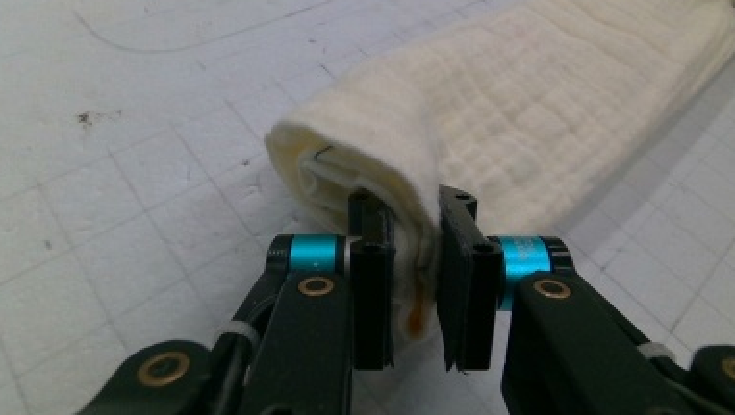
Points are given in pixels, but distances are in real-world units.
Straight-line distance, the spot at [81, 54] to the spot at [466, 358]: 16.0 cm.
In this image, the depth of the spot at [337, 216] is roughly 10.1 cm.
The spot at [83, 287] sits 10.5 cm from the camera.
From the viewpoint of this photo, the spot at [587, 268] is 13.1 cm away.
